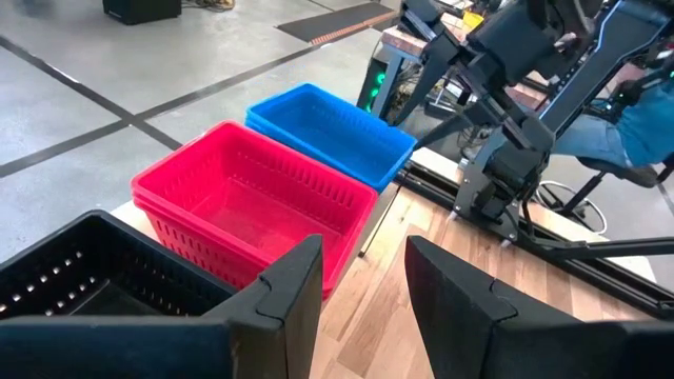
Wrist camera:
Determine whether the black baskets located at (95, 275) is positioned at a distance of less than 100 mm from the camera. Yes or no?
No

please estimate depth for the surface at (328, 23)
Give it in millimeters.
3801 mm

How far into the scene is the surface at (433, 261), counting from the camera (millimeters)?
84 mm

Tell me the distance from the viewpoint to the surface at (567, 306). Give it in millimeters.
560 mm

camera to the surface at (55, 284) distance pls
Give it in millimeters.
205 mm

